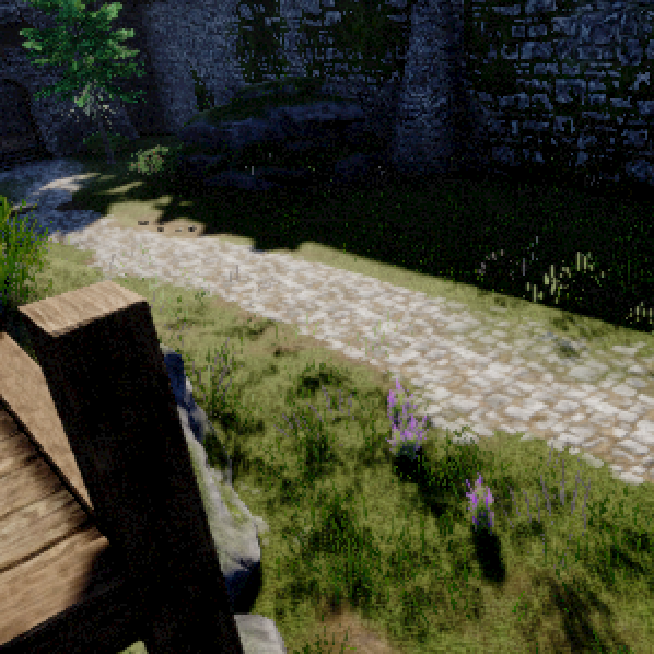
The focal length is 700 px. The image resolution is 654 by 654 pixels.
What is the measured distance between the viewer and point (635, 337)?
478 inches

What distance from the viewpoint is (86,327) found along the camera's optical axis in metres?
2.28

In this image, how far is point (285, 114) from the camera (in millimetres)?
25874

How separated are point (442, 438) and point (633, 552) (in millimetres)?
3146

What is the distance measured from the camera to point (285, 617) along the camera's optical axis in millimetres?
7380

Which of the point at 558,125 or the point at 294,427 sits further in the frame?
the point at 558,125

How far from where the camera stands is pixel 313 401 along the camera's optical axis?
37.5 feet

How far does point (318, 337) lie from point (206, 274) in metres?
5.28

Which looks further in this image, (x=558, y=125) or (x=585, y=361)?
(x=558, y=125)

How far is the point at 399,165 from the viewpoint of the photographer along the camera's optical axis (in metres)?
25.5

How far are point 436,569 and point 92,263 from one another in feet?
49.8

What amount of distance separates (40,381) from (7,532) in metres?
1.31

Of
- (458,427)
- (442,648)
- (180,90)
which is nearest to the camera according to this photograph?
(442,648)

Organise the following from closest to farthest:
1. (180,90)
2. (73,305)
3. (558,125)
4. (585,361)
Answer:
(73,305)
(585,361)
(558,125)
(180,90)

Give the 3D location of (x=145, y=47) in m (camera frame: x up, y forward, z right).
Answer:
(16.11, 42.30, -10.45)

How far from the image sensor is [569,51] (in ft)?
67.9

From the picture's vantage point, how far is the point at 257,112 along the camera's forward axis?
26.3 meters

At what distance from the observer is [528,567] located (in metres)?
7.55

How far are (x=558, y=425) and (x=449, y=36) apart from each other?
57.9ft

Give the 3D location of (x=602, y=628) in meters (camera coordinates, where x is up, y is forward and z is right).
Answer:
(-3.02, 6.70, 2.76)

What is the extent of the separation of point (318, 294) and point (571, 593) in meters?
9.75

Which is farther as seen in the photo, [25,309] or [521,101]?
[521,101]

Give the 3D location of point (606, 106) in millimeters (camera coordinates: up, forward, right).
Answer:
(6276, 20298, 8072)
